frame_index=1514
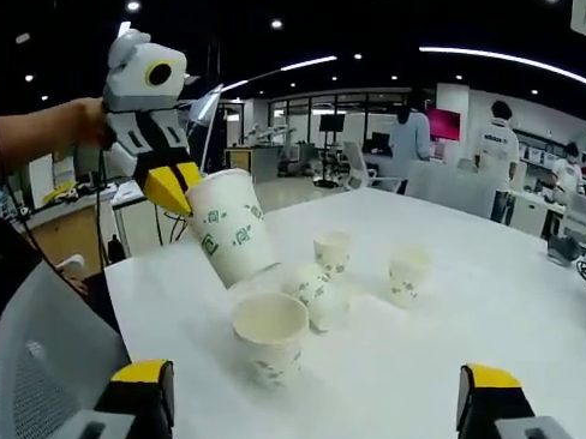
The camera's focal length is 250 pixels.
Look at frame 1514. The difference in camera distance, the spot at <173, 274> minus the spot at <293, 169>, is -515.2cm.
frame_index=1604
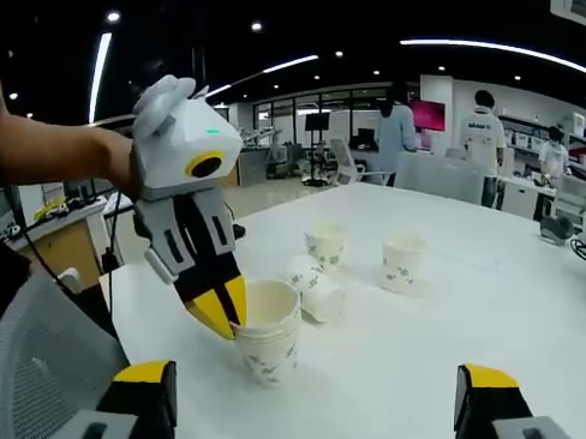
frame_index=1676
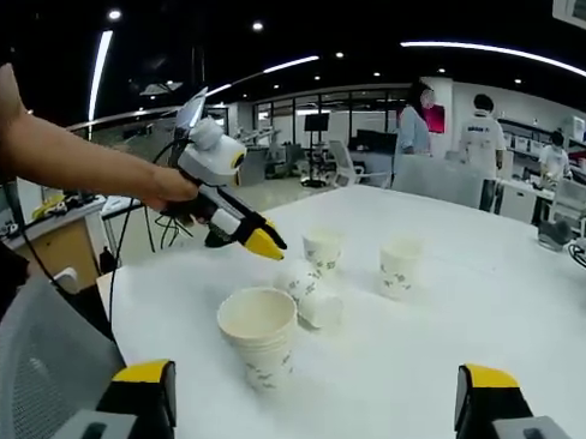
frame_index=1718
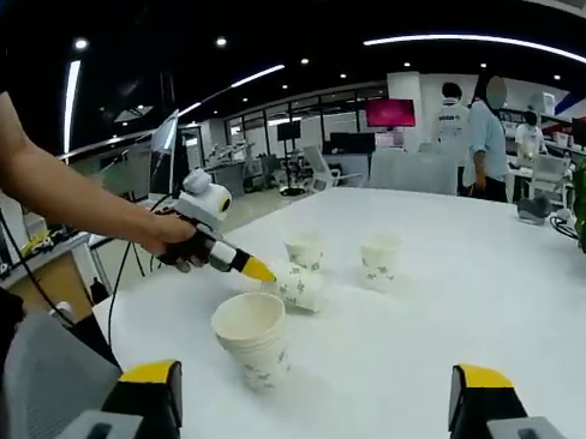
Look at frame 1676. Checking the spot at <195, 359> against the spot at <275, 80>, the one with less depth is the spot at <195, 359>.
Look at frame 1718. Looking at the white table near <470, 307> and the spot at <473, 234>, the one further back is the spot at <473, 234>.
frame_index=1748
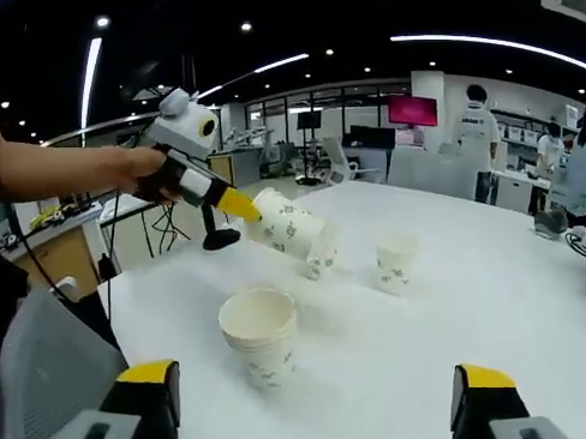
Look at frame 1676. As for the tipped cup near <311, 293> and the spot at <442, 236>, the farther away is the spot at <442, 236>.
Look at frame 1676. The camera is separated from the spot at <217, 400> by 21.6cm.
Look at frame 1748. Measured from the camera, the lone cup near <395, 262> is 36.1cm away.
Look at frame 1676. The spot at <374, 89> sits 515.1cm from the camera.
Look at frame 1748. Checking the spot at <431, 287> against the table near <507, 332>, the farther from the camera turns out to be the spot at <431, 287>.
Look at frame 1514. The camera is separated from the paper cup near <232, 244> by 18.8cm.
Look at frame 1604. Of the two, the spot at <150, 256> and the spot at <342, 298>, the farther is the spot at <342, 298>.
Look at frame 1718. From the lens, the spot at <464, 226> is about 63.1cm away.
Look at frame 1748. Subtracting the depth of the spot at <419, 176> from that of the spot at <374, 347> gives -80.8cm.
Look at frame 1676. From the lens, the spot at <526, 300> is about 31.3cm away.
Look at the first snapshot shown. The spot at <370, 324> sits 33.7cm from the camera.
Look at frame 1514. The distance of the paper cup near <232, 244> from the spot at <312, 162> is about 559.6cm.
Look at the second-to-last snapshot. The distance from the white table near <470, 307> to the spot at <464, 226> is 41.4cm.
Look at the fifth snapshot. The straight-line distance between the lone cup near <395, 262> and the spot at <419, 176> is 89.8cm.
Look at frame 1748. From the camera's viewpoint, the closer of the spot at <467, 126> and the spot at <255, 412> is the spot at <255, 412>.
